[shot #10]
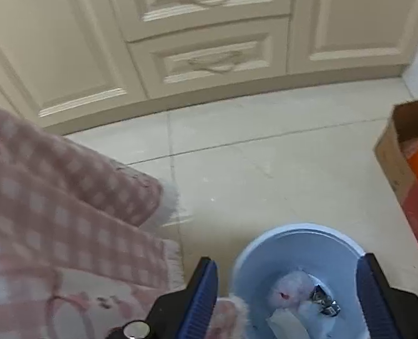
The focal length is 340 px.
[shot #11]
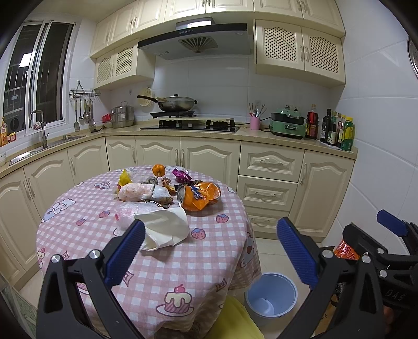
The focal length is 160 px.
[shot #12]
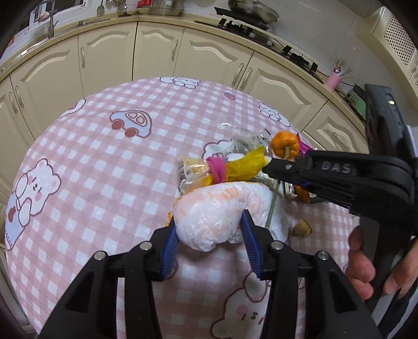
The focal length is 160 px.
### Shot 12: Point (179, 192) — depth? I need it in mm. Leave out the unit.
159

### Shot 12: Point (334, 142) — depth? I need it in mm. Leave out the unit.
642

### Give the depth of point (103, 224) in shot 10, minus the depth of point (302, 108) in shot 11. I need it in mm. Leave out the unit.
-946

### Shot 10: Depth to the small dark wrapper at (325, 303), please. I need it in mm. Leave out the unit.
669

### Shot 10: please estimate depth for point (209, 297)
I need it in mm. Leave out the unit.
106

